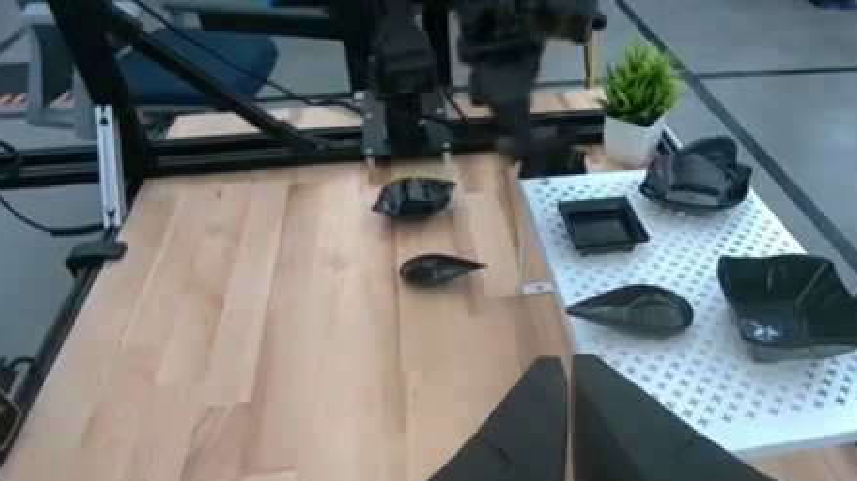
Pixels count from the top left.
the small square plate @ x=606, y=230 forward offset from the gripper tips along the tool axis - 16.2 in.
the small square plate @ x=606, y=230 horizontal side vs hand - Right.
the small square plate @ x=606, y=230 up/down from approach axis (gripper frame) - 3.8 in down.
